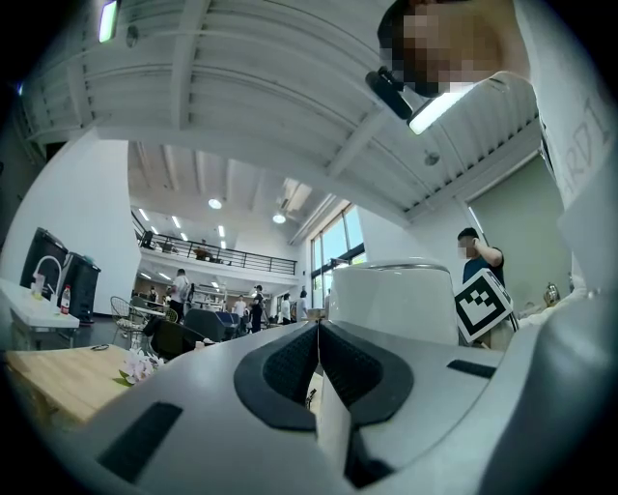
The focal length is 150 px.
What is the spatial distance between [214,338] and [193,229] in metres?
6.61

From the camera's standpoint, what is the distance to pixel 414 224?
256.5 centimetres

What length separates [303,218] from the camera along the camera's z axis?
259.34 inches

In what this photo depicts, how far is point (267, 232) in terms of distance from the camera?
22.556ft

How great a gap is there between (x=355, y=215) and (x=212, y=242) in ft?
20.65

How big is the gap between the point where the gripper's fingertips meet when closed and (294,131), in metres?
1.88

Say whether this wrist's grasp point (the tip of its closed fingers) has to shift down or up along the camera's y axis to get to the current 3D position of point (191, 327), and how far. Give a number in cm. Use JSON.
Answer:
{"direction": "down", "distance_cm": 73.8}

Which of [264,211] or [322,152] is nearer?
[322,152]

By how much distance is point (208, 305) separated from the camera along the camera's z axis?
4720 mm

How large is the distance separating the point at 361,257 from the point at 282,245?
4.13m

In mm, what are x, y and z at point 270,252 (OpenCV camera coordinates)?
(-1939, 278, 6626)

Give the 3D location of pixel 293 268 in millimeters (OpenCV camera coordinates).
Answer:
(-908, 1000, 6707)

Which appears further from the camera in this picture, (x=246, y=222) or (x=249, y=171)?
(x=246, y=222)

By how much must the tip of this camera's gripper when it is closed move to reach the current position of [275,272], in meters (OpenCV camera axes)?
(-1.645, 1.072, 6.204)

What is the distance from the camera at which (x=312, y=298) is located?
574.2cm

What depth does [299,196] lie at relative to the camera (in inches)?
214.77

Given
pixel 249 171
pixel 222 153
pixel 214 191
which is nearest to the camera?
pixel 222 153

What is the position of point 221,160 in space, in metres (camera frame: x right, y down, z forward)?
(-3.449, -3.299, 4.534)

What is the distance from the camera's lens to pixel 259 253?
6377 millimetres

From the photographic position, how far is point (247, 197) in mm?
6237

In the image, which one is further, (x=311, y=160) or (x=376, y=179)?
(x=376, y=179)

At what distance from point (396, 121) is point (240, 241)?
6.60 metres

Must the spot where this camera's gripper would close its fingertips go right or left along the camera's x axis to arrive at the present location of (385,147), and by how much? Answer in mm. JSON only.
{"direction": "right", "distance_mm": 921}

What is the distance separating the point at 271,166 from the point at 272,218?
19.292 feet

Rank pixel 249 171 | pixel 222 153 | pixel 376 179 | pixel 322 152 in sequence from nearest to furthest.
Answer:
pixel 222 153 → pixel 322 152 → pixel 376 179 → pixel 249 171

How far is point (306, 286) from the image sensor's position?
5839 millimetres

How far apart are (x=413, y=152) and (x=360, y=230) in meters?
2.86
